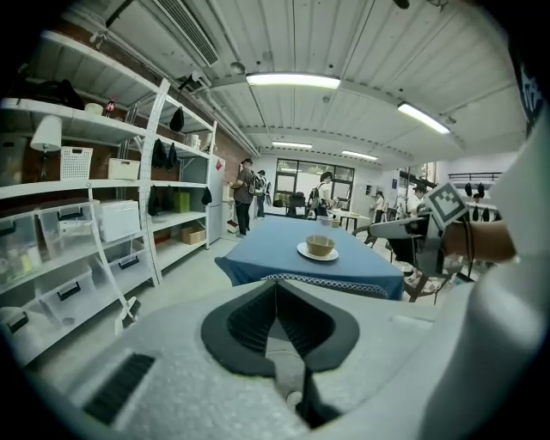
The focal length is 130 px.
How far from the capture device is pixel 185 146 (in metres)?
1.163

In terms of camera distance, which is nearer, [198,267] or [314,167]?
[198,267]

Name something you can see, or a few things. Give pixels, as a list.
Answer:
- bowl (319, 245)

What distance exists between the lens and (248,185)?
8.217 ft

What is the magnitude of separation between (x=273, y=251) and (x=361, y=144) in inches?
169.45

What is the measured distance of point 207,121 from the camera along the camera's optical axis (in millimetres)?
2158

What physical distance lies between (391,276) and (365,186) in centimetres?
573.6

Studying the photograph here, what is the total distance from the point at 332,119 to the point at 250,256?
137.90 inches

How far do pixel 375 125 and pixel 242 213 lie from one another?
144.58 inches

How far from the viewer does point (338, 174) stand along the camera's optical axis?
5.010 m

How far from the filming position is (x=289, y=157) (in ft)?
16.825

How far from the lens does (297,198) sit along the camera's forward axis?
3.870 m

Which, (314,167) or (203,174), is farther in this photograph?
(314,167)

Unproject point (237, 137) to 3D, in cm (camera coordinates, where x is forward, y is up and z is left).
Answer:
(322.5, 222.6, 107.9)

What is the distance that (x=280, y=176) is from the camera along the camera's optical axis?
17.525ft

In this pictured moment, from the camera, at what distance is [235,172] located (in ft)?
13.111

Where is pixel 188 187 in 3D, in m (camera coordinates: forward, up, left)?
(1.780, 0.463, 1.367)
